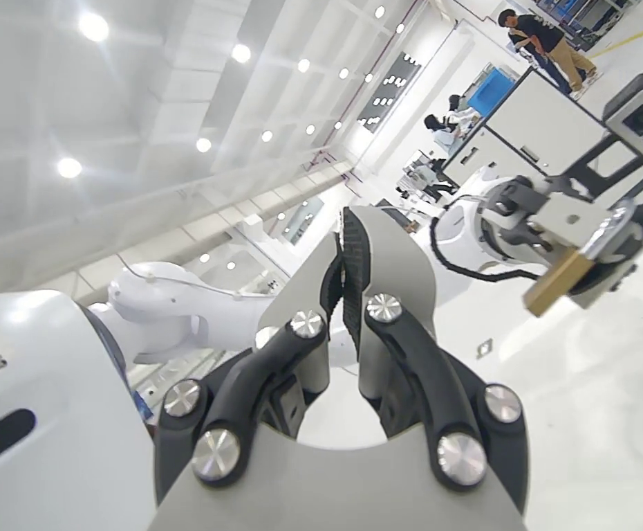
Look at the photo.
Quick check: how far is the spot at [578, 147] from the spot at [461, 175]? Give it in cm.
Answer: 56.3
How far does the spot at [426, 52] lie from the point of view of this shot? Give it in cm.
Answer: 561.4
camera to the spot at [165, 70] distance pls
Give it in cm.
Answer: 305.9
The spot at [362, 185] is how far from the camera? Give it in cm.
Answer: 635.6
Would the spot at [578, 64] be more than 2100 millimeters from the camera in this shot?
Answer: yes
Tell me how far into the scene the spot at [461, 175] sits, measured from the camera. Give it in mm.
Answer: 1748
